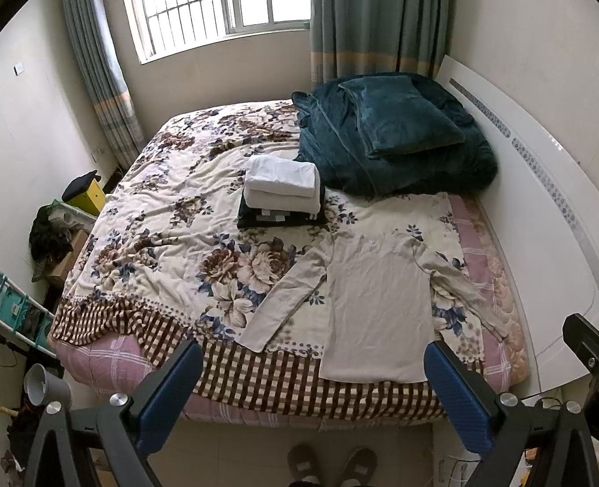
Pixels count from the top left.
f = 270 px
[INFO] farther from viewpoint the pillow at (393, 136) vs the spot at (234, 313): the pillow at (393, 136)
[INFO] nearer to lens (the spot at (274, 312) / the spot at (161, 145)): the spot at (274, 312)
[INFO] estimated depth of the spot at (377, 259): 0.827 m
